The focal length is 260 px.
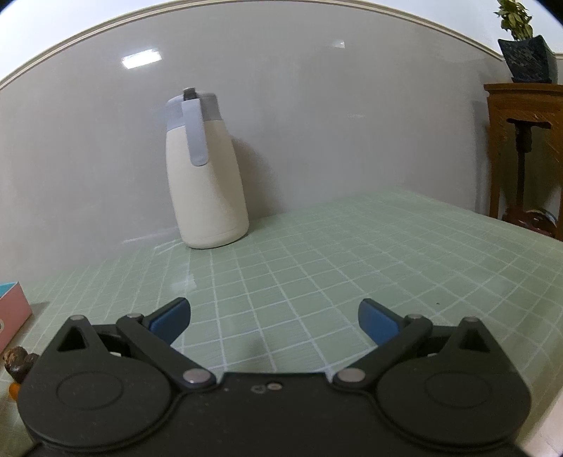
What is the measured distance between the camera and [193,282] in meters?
0.323

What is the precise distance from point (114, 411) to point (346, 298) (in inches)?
9.03

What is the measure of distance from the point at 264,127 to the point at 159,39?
316mm

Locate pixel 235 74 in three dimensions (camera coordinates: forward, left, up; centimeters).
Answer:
(45.8, 8.0, 34.0)

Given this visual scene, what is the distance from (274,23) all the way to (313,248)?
0.500 m

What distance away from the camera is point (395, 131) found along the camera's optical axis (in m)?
0.572

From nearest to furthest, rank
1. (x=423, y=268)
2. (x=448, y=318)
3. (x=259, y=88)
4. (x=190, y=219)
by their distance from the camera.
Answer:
(x=448, y=318) → (x=423, y=268) → (x=190, y=219) → (x=259, y=88)

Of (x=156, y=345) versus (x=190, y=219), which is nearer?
(x=156, y=345)

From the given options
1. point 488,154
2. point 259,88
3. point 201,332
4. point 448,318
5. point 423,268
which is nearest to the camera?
point 448,318

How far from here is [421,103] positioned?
1.855ft

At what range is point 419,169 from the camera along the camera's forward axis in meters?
0.621

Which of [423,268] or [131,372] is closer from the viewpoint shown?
[131,372]

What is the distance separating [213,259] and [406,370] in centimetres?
35.3

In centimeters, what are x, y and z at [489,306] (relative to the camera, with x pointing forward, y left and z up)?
(17.5, -19.8, -6.2)

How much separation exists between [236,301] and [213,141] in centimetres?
24.8

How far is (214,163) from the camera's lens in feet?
1.257

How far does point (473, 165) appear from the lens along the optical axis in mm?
672

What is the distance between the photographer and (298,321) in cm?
22.4

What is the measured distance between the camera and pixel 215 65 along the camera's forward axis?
44.3cm

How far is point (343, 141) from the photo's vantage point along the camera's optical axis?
0.551 metres

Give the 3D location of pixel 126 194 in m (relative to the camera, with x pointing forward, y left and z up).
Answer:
(0.481, 0.311, 0.093)

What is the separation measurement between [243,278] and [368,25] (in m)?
0.675

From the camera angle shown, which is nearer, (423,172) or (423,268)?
(423,268)
